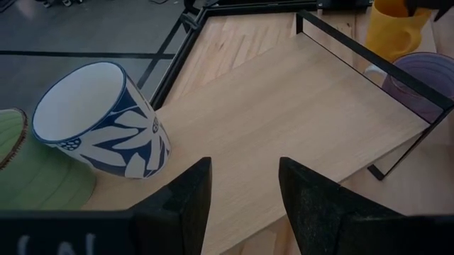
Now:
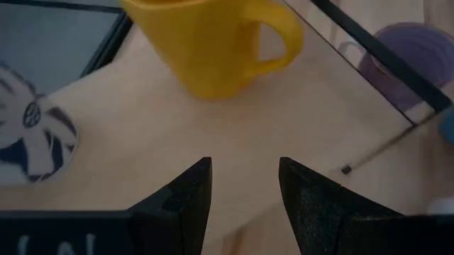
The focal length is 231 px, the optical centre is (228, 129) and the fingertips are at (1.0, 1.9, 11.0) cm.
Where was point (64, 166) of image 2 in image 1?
[163, 165]
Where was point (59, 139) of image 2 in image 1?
[164, 144]
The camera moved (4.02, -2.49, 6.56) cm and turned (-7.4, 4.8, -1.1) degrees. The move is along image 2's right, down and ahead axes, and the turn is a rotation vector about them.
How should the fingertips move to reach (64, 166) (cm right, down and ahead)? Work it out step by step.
Match in image 1: (163, 165)
Lens distortion: small
Without the rotation = (163, 165) rotated by (7.4, -4.8, 1.1) degrees = (142, 134)
Disparity in x = 142 − 64 = 78 px
Pixels from centre = 142 − 228 = -86 px
Depth = (focal length × move right − pixels from centre × move ahead) ÷ disparity = (231 × 4.02 − (-86) × 6.56) ÷ 78 = (928.62 − (-564.16)) ÷ 78 = 1492.78 ÷ 78 = 19.1 cm
Right of the camera ≈ -13.8 cm
Down from the camera ≈ 3.1 cm
Offset = (right, down, depth) − fingertips = (-13.8, 3.1, 19.1) − (1.0, 1.9, 11.0) = (-14.8, 1.2, 8.1) cm
Is that point where the fingertips would close? no
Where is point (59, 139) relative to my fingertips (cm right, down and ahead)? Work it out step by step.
Match in image 1: (164, 144)
Lens distortion: small
Without the rotation = (164, 144) rotated by (7.4, -4.8, 1.1) degrees = (143, 113)
Disparity in x = 143 − 59 = 84 px
Pixels from centre = 143 − 228 = -85 px
Depth = (focal length × move right − pixels from centre × move ahead) ÷ disparity = (231 × 4.02 − (-85) × 6.56) ÷ 84 = (928.62 − (-557.6)) ÷ 84 = 1486.22 ÷ 84 = 17.7 cm
Right of the camera ≈ -13.2 cm
Down from the camera ≈ 0.8 cm
Offset = (right, down, depth) − fingertips = (-13.2, 0.8, 17.7) − (1.0, 1.9, 11.0) = (-14.2, -1.1, 6.7) cm
Is that point where the fingertips would close? no
